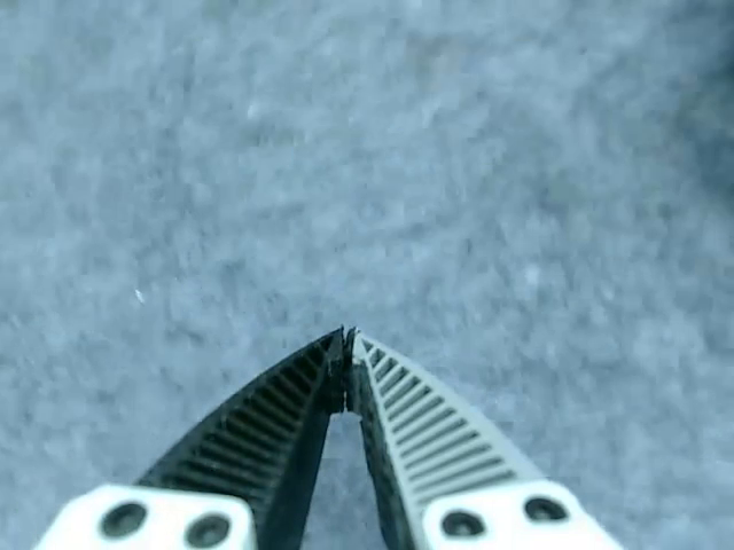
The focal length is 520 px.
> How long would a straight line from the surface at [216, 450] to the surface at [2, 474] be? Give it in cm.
It comes to 13.5 cm.
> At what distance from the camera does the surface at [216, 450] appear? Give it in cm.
Looks like 9.0 cm.
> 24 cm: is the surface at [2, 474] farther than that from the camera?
Nope.
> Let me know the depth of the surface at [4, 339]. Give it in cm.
Estimated at 17.7 cm.
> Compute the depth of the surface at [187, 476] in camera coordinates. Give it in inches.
Roughly 3.3 in from the viewpoint.
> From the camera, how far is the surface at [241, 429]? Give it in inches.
It's roughly 3.8 in from the lens.
